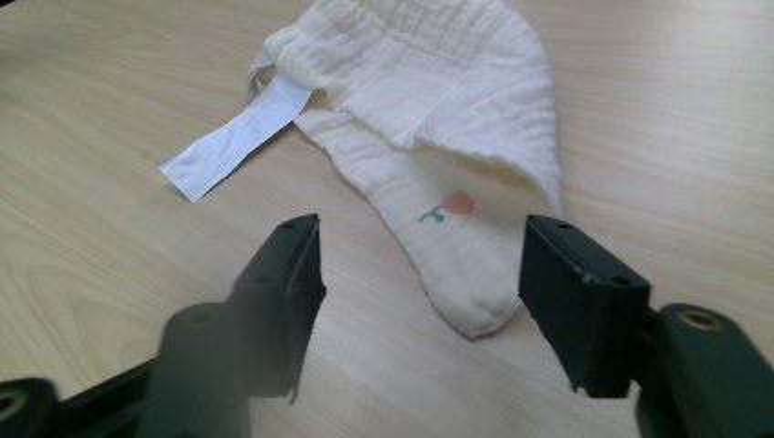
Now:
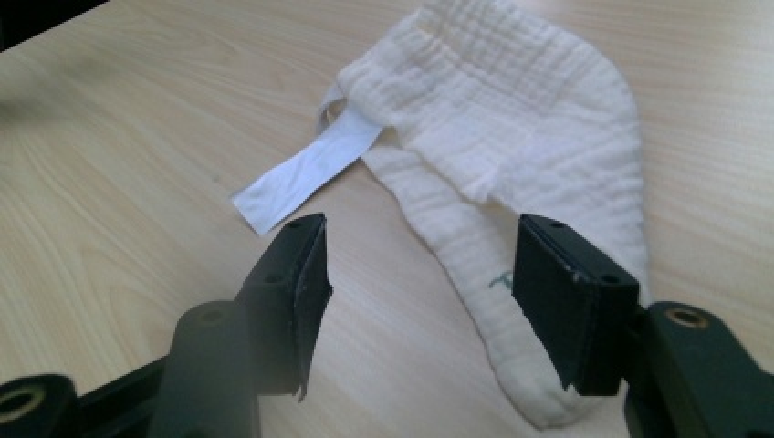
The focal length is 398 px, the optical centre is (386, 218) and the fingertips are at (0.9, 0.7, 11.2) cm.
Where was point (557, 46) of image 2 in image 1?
[473, 4]
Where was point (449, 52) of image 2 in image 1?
[375, 18]
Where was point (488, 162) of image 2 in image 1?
[416, 115]
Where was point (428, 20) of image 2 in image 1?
out of view
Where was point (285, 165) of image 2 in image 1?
[215, 133]
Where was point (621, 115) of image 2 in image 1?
[532, 59]
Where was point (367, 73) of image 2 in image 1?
[294, 40]
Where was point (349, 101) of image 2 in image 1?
[278, 67]
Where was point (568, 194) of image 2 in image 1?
[485, 125]
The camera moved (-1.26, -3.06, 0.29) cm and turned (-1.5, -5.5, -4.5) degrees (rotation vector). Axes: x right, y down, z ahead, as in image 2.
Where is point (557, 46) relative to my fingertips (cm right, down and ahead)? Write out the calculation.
Same point in image 1: (473, 4)
Lens distortion: small
Without the rotation = (473, 4) rotated by (1.5, 5.5, 4.5) degrees = (533, -7)
Parallax in y = -7 - 46 = -53 px
Pixels from centre = -7 - 218 = -225 px
Depth = (focal length * move down - pixels from centre * move ahead) / parallax = (398 * (-3.06) - (-225) * 0.29) / (-53) = (-1217.88 - (-65.25)) / (-53) = -1152.63 / (-53) = 21.7 cm
Right of the camera = (x - centre x) * depth / focal length = (557 - 386) * 21.7 / 398 = 9.3 cm
Down from the camera = (y - centre y) * depth / focal length = (46 - 218) * 21.7 / 398 = -9.4 cm
Offset = (right, down, depth) - fingertips = (9.3, -9.4, 21.7) - (0.9, 0.7, 11.2) = (8.4, -10.1, 10.5) cm
Between the fingers? no
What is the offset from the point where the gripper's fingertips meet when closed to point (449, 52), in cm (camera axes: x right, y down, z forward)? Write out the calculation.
Same point in image 1: (375, 18)
Lens distortion: small
Without the rotation = (375, 18) rotated by (1.5, 5.5, 4.5) degrees = (430, 5)
Parallax in y = 5 - 52 = -47 px
Pixels from centre = 5 - 218 = -213 px
Depth = (focal length * move down - pixels from centre * move ahead) / parallax = (398 * (-3.06) - (-213) * 0.29) / (-47) = (-1217.88 - (-61.77)) / (-47) = -1156.11 / (-47) = 24.6 cm
Right of the camera = (x - centre x) * depth / focal length = (449 - 386) * 24.6 / 398 = 3.9 cm
Down from the camera = (y - centre y) * depth / focal length = (52 - 218) * 24.6 / 398 = -10.3 cm
Offset = (right, down, depth) - fingertips = (3.9, -10.3, 24.6) - (0.9, 0.7, 11.2) = (3.0, -11.0, 13.4) cm
Between the fingers? no
